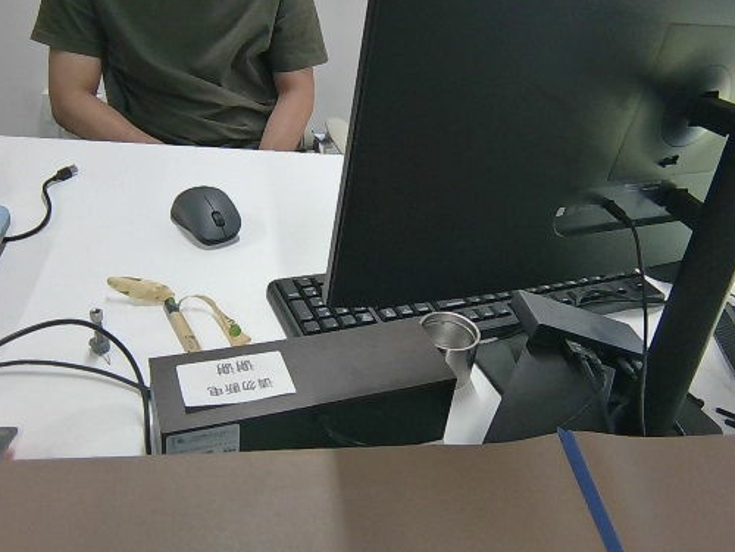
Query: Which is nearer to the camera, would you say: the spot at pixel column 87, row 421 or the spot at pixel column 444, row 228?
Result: Should be the spot at pixel column 444, row 228.
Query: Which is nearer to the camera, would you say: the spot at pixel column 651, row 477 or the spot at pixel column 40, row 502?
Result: Should be the spot at pixel column 40, row 502.
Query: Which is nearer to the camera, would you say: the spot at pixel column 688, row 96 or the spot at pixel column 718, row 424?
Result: Should be the spot at pixel column 688, row 96.
